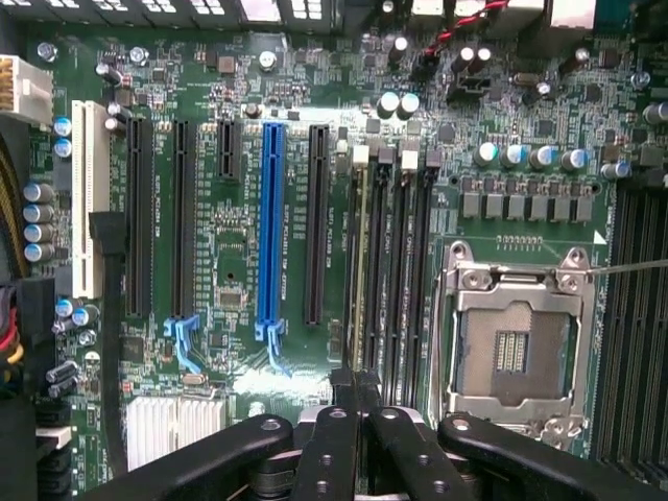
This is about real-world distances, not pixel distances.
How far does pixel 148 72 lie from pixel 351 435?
0.179 m

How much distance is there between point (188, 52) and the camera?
0.186 meters

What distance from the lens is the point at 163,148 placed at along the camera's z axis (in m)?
0.189

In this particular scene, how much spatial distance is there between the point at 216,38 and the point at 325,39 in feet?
0.162

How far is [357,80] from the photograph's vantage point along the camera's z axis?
0.187m

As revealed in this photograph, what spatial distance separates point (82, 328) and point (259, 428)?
143mm

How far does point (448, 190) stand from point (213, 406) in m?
0.149

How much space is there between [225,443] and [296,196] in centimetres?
12.2

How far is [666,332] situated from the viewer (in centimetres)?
19.4

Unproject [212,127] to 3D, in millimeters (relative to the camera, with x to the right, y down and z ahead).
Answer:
(-55, -59, 188)

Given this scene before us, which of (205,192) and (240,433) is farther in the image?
(205,192)

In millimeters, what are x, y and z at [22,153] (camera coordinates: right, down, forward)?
(-141, -46, 185)

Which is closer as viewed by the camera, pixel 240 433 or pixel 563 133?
pixel 240 433

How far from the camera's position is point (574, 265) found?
0.632ft

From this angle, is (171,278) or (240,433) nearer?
(240,433)

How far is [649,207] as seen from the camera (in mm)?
188

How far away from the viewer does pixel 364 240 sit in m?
0.191

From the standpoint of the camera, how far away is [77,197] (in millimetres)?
176

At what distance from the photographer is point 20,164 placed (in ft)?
0.603

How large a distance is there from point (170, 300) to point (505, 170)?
169 mm

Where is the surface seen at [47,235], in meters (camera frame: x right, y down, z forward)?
(-0.133, -0.009, 0.189)
